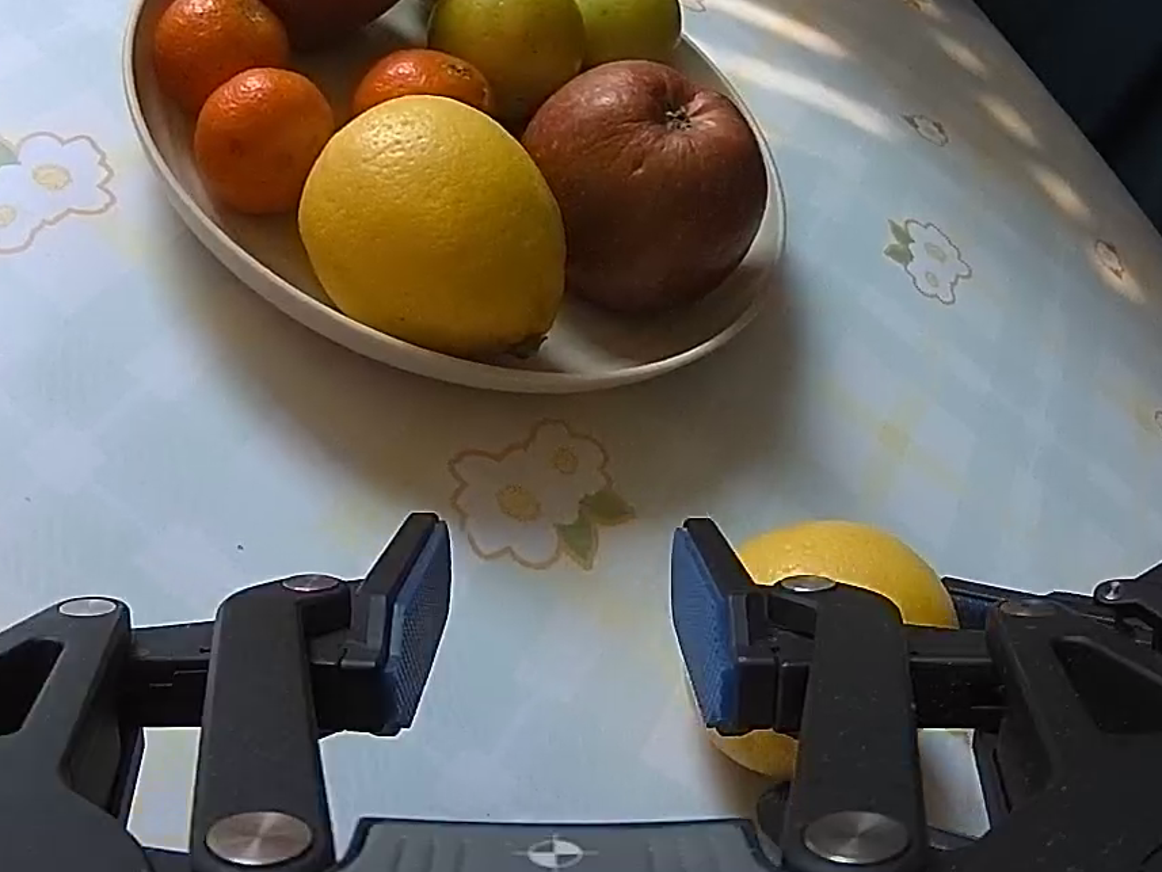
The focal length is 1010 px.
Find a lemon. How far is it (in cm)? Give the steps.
Location: (429, 223)
Edges: (309, 176), (562, 268)
Span in pixels = sqrt((562 - 309)**2 + (268 - 176)**2) = 269 px
Real span ~ 6.0 cm
Depth = focal length * real span / span in pixels = 1010 * 6.0 / 269 = 22.5 cm
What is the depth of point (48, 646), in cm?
8.4
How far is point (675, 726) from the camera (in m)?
0.21
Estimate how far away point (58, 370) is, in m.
0.20
